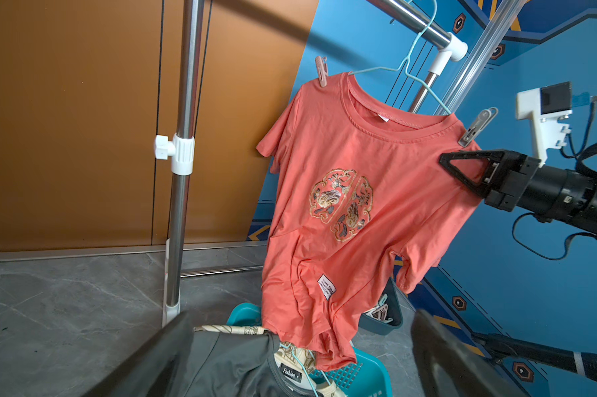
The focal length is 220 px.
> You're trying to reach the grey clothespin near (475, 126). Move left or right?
right
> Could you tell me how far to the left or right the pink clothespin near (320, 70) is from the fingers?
3.2 cm to the right
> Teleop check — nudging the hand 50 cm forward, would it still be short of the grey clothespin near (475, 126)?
nope
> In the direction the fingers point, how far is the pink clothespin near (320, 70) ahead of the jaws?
42.0 cm
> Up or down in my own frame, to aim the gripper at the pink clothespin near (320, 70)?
up
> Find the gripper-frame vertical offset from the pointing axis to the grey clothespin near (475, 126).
2.5 cm up
